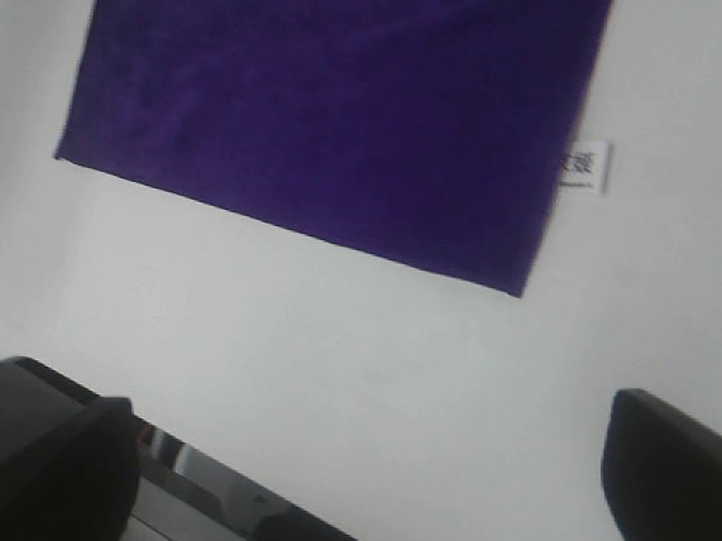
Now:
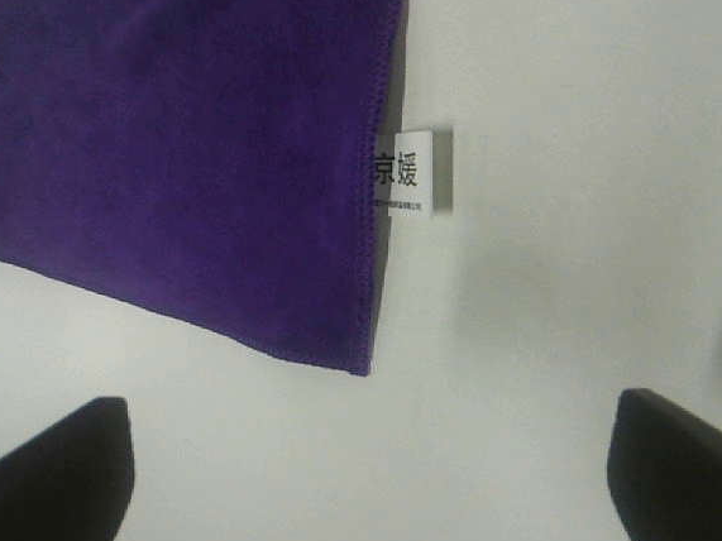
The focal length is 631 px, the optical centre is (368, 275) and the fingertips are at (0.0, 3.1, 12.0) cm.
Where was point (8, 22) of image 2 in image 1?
[238, 8]
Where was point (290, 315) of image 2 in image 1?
[468, 250]
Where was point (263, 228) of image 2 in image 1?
[458, 190]
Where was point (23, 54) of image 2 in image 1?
[247, 35]
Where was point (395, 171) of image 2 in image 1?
[569, 164]
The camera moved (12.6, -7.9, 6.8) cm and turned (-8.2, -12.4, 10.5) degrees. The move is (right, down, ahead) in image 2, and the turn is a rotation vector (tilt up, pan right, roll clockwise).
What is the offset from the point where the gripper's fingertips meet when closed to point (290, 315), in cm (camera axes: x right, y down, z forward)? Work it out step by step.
Match in image 1: (468, 250)
Lens distortion: small
Without the rotation = (468, 250) rotated by (8.2, 12.4, -10.5) degrees = (603, 122)
Disparity in x = 603 - 290 = 313 px
Pixels from centre = 603 - 368 = 235 px
Depth = (focal length * move right - pixels from centre * move ahead) / disparity = (631 * 12.6 - 235 * 6.8) / 313 = (7950.6 - 1598) / 313 = 6352.6 / 313 = 20.3 cm
Right of the camera = (x - centre x) * depth / focal length = (290 - 368) * 20.3 / 631 = -2.5 cm
Down from the camera = (y - centre y) * depth / focal length = (315 - 275) * 20.3 / 631 = 1.3 cm
From the fingertips = (right, down, depth) - fingertips = (-2.5, 1.3, 20.3) - (0.0, 3.1, 12.0) = (-2.5, -1.8, 8.3) cm
Between the fingers? no
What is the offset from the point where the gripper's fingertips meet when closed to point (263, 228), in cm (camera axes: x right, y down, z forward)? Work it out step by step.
Match in image 1: (458, 190)
Lens distortion: small
Without the rotation = (458, 190) rotated by (8.2, 12.4, -10.5) degrees = (581, 59)
Disparity in x = 581 - 263 = 318 px
Pixels from centre = 581 - 368 = 213 px
Depth = (focal length * move right - pixels from centre * move ahead) / disparity = (631 * 12.6 - 213 * 6.8) / 318 = (7950.6 - 1448.4) / 318 = 6502.2 / 318 = 20.4 cm
Right of the camera = (x - centre x) * depth / focal length = (263 - 368) * 20.4 / 631 = -3.4 cm
Down from the camera = (y - centre y) * depth / focal length = (228 - 275) * 20.4 / 631 = -1.5 cm
From the fingertips = (right, down, depth) - fingertips = (-3.4, -1.5, 20.4) - (0.0, 3.1, 12.0) = (-3.4, -4.6, 8.4) cm
Between the fingers? no
